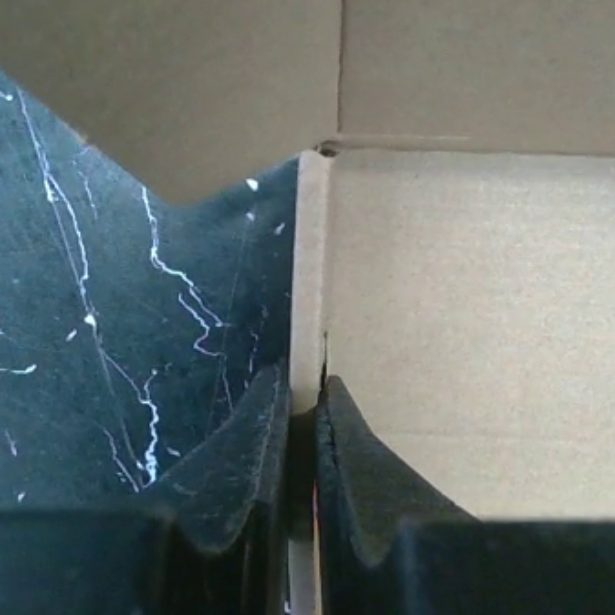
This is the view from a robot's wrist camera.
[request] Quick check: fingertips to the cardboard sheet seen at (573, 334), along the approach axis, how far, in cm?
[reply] 2.0
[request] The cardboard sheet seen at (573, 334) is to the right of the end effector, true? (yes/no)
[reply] Yes
